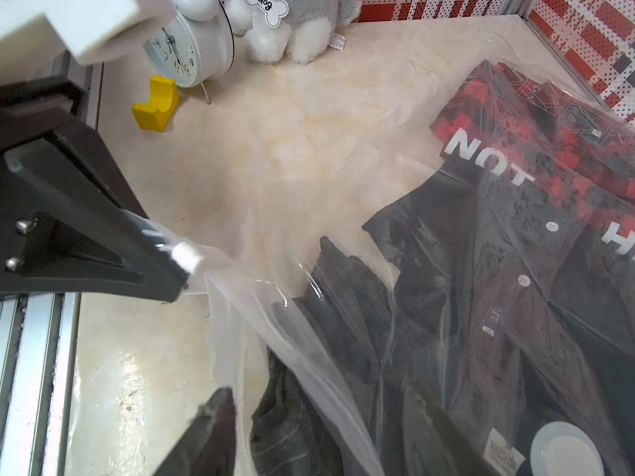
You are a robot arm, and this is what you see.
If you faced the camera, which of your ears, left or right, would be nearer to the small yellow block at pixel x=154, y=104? right
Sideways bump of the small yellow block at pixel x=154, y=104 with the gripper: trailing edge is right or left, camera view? right
